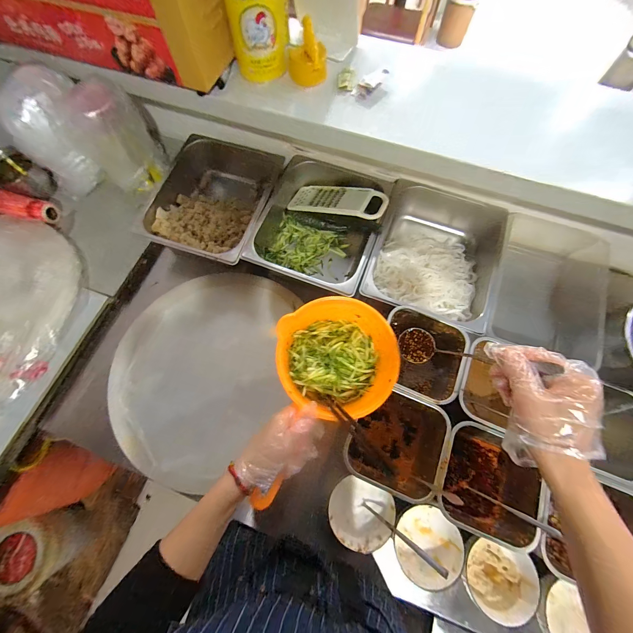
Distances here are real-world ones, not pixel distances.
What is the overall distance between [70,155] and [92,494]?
4.283 feet

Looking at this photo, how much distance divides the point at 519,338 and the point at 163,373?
84.2 centimetres

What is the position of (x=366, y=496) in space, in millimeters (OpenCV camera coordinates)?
(93, 335, 525)

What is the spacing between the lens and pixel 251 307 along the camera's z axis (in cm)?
65.4

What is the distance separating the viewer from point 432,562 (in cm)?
42.4

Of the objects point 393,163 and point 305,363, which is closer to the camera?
point 305,363

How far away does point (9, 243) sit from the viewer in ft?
1.76

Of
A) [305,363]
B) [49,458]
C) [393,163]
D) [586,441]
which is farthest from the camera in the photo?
[49,458]

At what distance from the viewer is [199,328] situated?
0.64 meters

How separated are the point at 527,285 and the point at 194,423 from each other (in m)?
0.85

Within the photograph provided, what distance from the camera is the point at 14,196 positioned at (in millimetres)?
706

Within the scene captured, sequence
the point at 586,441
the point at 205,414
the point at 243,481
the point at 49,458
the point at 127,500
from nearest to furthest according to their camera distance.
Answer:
the point at 586,441
the point at 243,481
the point at 205,414
the point at 49,458
the point at 127,500

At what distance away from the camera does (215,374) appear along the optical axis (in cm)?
61.8

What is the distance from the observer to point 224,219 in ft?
2.30

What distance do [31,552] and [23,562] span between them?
32 millimetres

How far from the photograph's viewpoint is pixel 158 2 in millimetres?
432

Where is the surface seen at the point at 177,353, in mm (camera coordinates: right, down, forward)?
(-312, 82, 630)

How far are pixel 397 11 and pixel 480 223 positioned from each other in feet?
6.71

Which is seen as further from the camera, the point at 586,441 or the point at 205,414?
the point at 205,414

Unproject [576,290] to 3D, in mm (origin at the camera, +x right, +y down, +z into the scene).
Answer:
(586, -60, 635)

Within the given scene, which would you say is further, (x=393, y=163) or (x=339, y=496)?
(x=393, y=163)

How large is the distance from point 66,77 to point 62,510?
146.9cm

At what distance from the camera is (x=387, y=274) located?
0.63m
